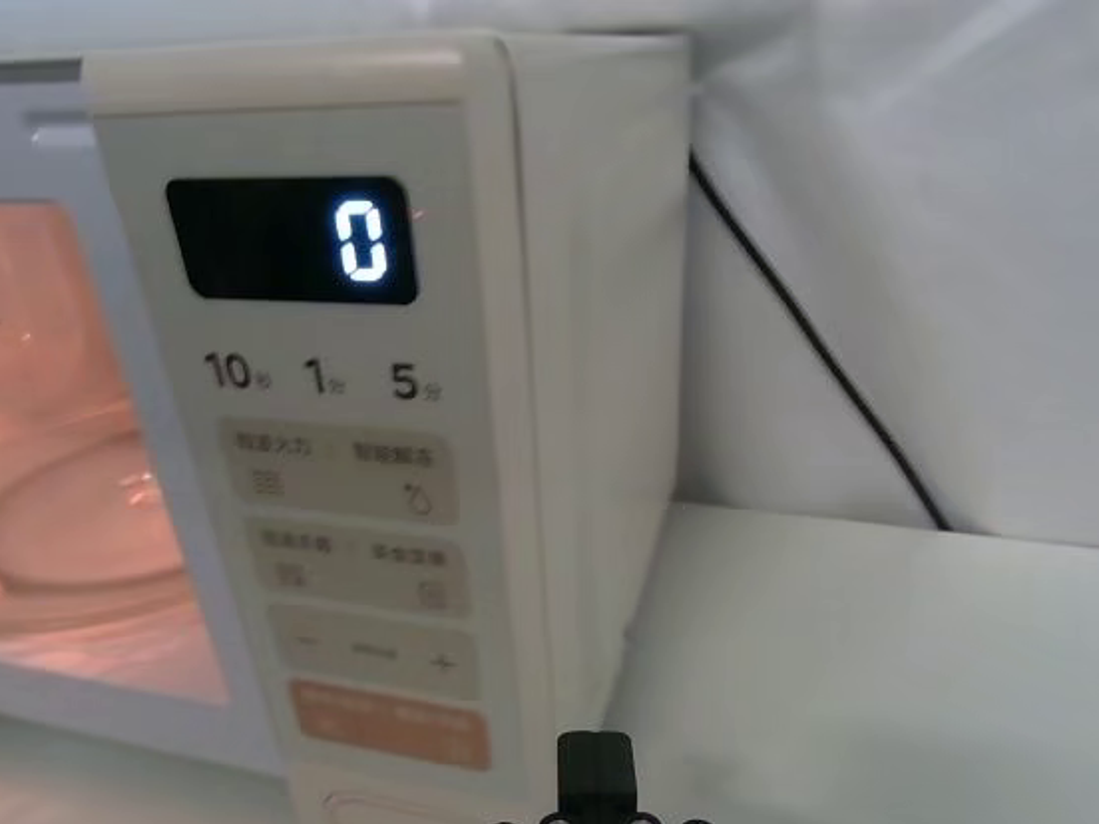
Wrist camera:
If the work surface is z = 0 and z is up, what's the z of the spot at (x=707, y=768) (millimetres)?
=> Its height is 0 mm.
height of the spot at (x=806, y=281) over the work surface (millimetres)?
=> It's 142 mm up.
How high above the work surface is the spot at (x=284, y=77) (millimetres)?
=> It's 247 mm up.
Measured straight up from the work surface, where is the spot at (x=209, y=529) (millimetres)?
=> Its height is 146 mm.
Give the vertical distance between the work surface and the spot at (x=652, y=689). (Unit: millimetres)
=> It's 0 mm up.
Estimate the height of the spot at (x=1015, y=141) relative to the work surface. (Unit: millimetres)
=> Its height is 209 mm.
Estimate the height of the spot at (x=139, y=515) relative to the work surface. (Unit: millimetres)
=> It's 55 mm up.
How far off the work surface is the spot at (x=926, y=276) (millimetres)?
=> Its height is 148 mm.
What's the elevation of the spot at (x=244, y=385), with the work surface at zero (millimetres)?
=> It's 187 mm up.
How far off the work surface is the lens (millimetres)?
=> The camera is at 247 mm.
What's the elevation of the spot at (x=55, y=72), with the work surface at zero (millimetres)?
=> It's 250 mm up.
